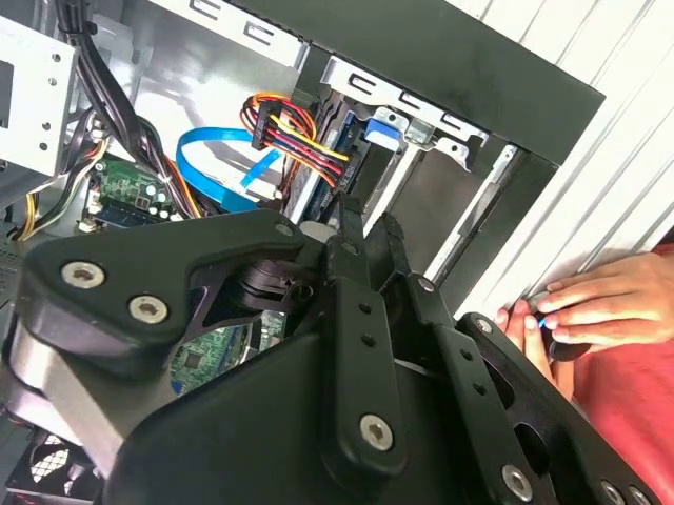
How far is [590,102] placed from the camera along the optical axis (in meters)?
0.19

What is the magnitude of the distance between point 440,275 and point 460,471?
0.17 metres

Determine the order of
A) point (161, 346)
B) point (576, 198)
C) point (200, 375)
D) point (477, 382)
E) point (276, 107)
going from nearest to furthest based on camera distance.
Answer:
point (161, 346)
point (477, 382)
point (276, 107)
point (576, 198)
point (200, 375)

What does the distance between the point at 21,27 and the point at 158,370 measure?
17.5 cm

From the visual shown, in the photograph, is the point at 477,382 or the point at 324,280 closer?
the point at 477,382

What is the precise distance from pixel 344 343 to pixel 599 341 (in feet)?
1.40

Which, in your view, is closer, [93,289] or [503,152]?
[93,289]

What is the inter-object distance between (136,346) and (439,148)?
0.18 meters

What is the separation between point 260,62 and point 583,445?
0.33m

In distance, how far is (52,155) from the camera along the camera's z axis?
0.623ft

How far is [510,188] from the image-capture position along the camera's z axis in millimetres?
204

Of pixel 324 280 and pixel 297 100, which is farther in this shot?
pixel 297 100

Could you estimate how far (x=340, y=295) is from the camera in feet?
0.30

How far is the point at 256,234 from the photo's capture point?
105 mm

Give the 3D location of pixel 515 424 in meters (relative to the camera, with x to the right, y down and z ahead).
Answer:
(0.044, 0.042, 0.100)

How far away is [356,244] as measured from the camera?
124mm

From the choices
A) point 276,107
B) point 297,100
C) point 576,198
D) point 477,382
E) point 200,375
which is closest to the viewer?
point 477,382

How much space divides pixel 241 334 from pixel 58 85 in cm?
26.4

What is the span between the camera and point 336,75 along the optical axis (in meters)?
0.18

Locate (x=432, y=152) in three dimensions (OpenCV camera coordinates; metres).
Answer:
(0.078, -0.079, 0.334)

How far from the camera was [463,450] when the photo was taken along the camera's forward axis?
7.1 cm

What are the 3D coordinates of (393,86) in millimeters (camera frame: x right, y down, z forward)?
(25, -71, 181)

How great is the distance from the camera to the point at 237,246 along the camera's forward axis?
96mm
